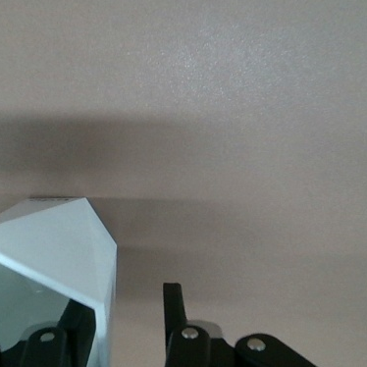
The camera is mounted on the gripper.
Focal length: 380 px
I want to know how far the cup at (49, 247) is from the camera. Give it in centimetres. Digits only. 13.0
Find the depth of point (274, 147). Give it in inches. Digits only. 8.0
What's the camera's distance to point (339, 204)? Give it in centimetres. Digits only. 21.3
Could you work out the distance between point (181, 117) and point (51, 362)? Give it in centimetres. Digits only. 13.0
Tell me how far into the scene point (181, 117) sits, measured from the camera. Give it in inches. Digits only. 7.7
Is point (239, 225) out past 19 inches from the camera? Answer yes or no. no
